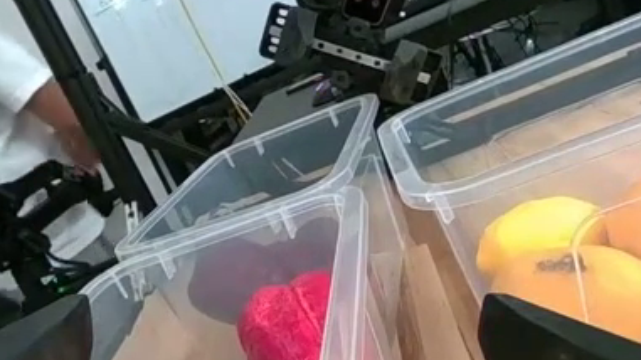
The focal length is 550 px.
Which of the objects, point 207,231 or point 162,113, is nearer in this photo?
point 207,231

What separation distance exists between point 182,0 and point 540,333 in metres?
3.402

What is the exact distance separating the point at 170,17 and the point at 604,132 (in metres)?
3.295

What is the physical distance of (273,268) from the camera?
13.36 inches

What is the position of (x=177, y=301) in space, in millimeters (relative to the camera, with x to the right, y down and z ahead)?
(-96, 81, 352)

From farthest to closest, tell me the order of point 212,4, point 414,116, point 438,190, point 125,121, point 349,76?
point 212,4 > point 125,121 > point 349,76 > point 414,116 > point 438,190

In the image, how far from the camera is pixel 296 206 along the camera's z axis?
325 mm

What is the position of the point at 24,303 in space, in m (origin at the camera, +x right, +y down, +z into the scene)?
(-0.490, 0.204, 0.838)

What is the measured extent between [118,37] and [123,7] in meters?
0.178

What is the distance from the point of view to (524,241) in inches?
10.43

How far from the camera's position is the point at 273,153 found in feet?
1.937

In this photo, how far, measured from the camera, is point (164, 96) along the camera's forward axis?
3368mm

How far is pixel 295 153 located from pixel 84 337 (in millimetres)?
495

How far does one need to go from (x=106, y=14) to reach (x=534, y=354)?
355.6cm

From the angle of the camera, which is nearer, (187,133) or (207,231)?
(207,231)

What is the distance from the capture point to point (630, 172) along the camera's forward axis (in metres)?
0.251

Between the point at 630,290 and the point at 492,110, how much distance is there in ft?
0.558

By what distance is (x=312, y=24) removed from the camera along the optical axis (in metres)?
0.564

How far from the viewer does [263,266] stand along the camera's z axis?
13.38 inches

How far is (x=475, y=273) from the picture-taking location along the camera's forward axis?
27.5cm

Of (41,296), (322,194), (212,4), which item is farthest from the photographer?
(212,4)

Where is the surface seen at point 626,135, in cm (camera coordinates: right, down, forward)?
(12.1, -1.7, 23.9)
